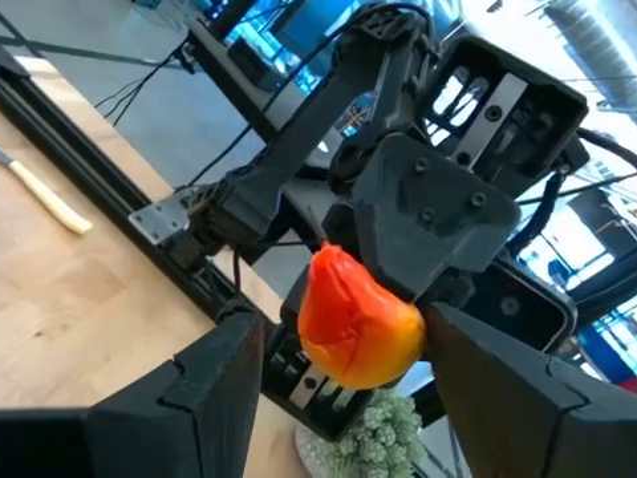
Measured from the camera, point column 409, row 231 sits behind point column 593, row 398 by 8.6 centimeters.
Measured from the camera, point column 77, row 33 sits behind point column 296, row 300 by 267.2 centimeters.
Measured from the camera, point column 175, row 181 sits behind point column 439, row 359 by 238.3 centimeters.
